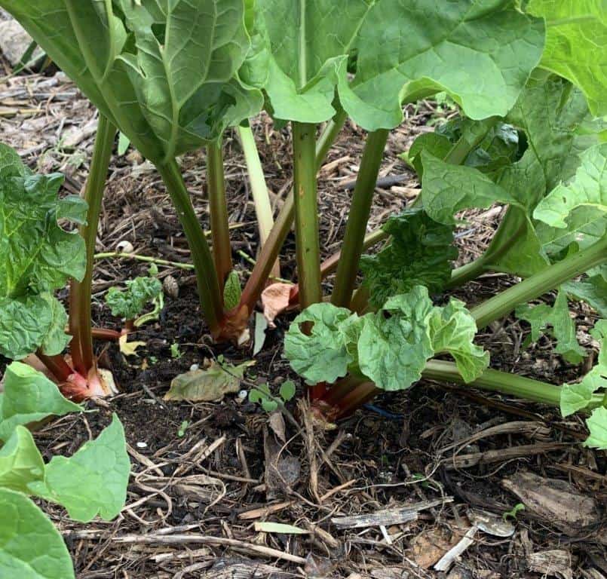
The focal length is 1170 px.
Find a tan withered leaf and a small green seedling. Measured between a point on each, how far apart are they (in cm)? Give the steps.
Tan withered leaf: at (207, 383), depth: about 115.2 cm
Small green seedling: at (137, 298), depth: about 115.5 cm
Gap across the image: about 10.9 cm
Depth gap = 115.5 - 115.2 = 0.3 cm
Total distance = sqrt(gap across the image^2 + depth gap^2) = sqrt(10.9^2 + 0.3^2) = 10.9 cm
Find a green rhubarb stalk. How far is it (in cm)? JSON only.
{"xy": [90, 240], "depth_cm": 109.6}
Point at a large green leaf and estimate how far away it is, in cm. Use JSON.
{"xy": [383, 341], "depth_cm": 97.7}
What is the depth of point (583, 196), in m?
0.936
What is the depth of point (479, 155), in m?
1.098
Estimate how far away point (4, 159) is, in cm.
105.5
